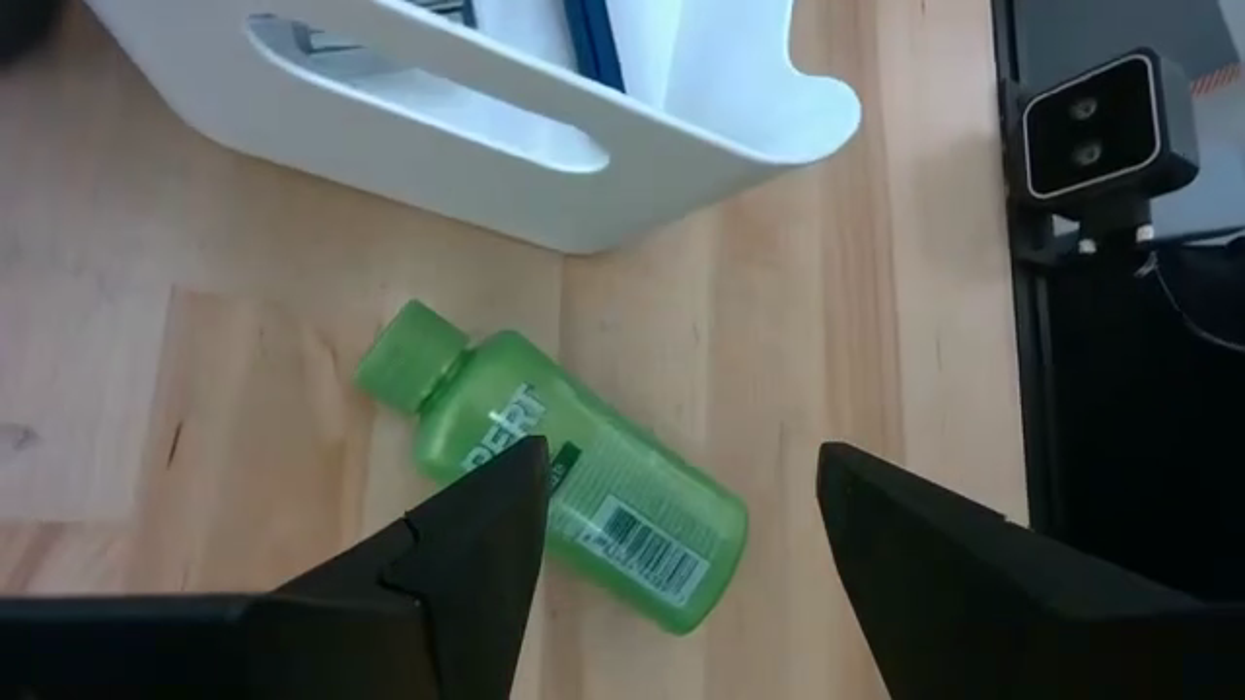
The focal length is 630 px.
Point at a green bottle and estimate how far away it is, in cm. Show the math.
Location: (646, 524)
Opposite edges: (377, 341), (730, 576)
Apparent size = √((730 - 377)² + (576 - 341)²) = 424 px
True size ≈ 9.4 cm
Distance from the camera = focal length · true size / apparent size = 630 · 9.4 / 424 = 14.0 cm
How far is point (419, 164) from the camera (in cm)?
12.7
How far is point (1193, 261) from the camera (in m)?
0.248
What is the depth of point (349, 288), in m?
0.148
